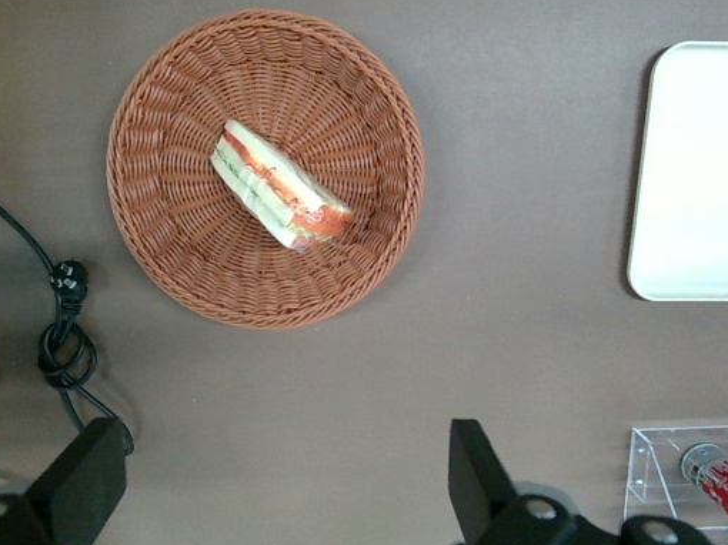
Looking at the picture, what's the actual width of the round reddish-brown basket?
About 0.290m.
